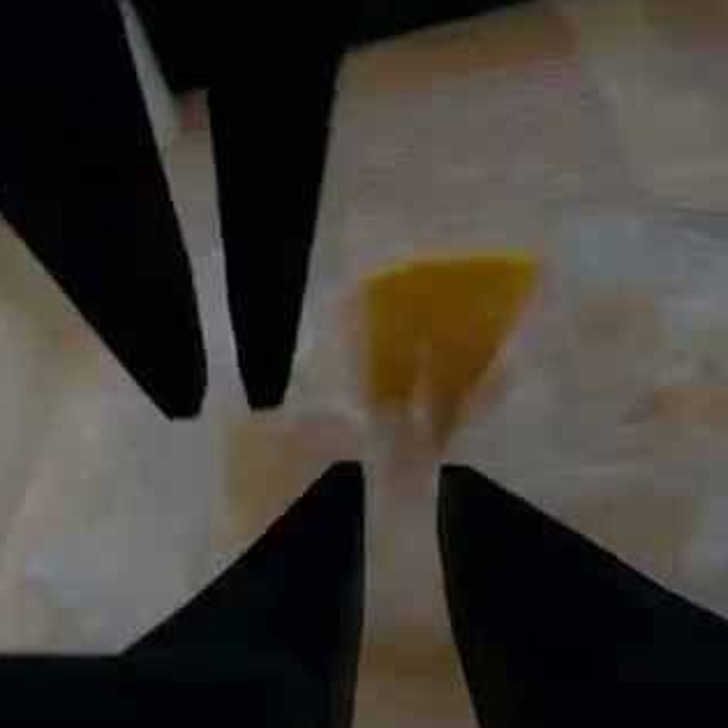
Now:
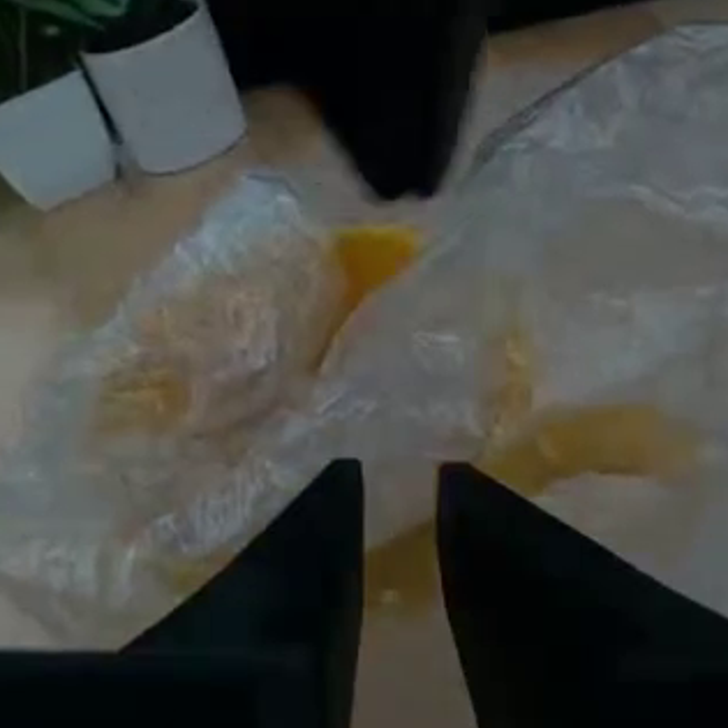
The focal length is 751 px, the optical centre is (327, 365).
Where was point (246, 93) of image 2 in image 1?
[179, 99]
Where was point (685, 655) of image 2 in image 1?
on the gripper
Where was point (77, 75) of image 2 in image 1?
hidden
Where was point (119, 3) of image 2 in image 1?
hidden
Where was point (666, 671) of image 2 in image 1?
on the gripper
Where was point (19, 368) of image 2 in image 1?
out of view
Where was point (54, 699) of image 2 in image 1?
on the gripper
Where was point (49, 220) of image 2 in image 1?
out of view
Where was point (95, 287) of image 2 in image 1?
[41, 289]
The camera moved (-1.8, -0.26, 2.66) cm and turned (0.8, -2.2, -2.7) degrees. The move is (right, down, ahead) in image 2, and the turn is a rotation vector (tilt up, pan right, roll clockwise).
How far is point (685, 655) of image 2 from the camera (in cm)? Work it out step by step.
Match in image 1: it moves with the camera, so can't triangulate
Depth: about 5.7 cm
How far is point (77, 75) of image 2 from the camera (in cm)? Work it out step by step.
Match in image 1: hidden, so can't triangulate
Depth: about 40.2 cm
